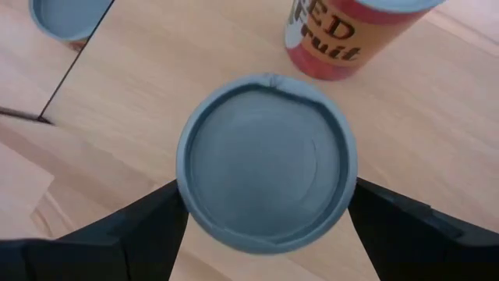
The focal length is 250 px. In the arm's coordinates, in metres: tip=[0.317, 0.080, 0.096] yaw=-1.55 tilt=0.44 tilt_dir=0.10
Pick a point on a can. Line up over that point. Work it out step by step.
Can: at (266, 162)
Where the gripper would land: (271, 185)
Offset right in the image ≈ -0.003 m
Offset up in the image ≈ 0.009 m
Image right, in the arm's axes = (cos(yaw), sin(yaw)) = (cos(-1.55), sin(-1.55)) = (0.021, -1.000)
Image up, in the arm's axes = (-sin(yaw), cos(yaw)) = (1.000, 0.021)
Move = offset right × image right + offset up × image up = -0.003 × (0.021, -1.000) + 0.009 × (1.000, 0.021) = (0.009, 0.003) m
New position = tip + move = (0.317, 0.080) + (0.009, 0.003) = (0.326, 0.083) m
Distance to move = √(0.009² + 0.003²) = 0.009 m
Already lined up (within 0.02 m)? 0.009 < 0.02, so yes
